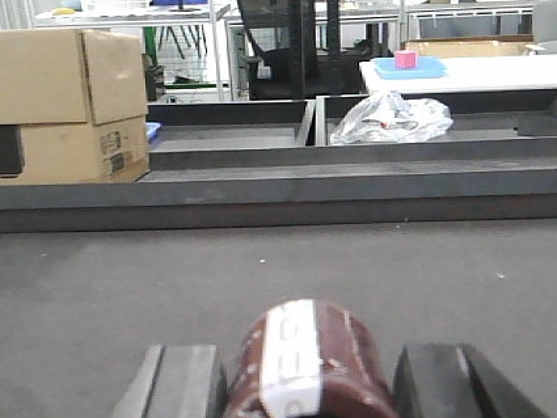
Prompt: As seen in the photo, which lies farther from the camera: the spot at pixel x=441, y=376 or the spot at pixel x=507, y=177?
Response: spot at pixel x=507, y=177

Prompt: Next, the distance between the spot at pixel x=507, y=177 and the spot at pixel x=64, y=188. [centimeters] Round it. Number only.
Response: 62

Prompt: Does the spot at pixel x=435, y=412 fall at a range of less than 4.6cm from the camera? Write 1 for yes and 0 for no.
Response: 0

Prompt: What distance is the spot at pixel x=64, y=188 from the camera at? [centimeters] Round it. Number only.
Response: 94

Prompt: How far away from the viewer does the spot at pixel x=425, y=413 sit? [centimeters] Round it. Number only.
Response: 9

Prompt: Which one is deeper in the image, the spot at pixel x=252, y=227 or the spot at pixel x=303, y=274?
Response: spot at pixel x=252, y=227

